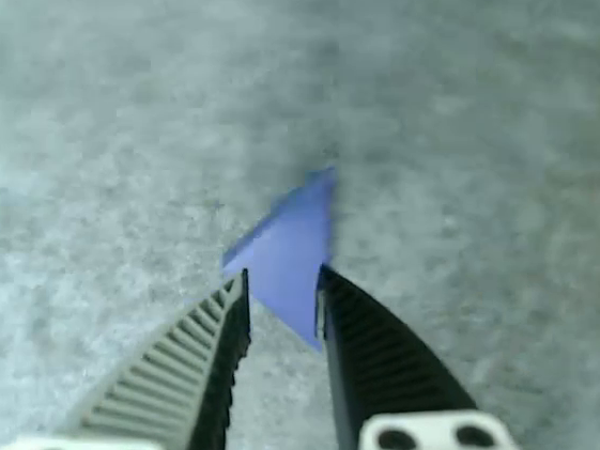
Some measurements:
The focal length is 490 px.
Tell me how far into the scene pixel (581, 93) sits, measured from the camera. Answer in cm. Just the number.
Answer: 14.2
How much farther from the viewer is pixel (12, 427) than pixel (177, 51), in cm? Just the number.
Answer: 5.5
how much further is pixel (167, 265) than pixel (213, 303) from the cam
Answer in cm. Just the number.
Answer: 5.1
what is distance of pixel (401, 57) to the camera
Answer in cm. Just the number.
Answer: 13.6
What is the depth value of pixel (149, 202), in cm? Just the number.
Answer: 15.1
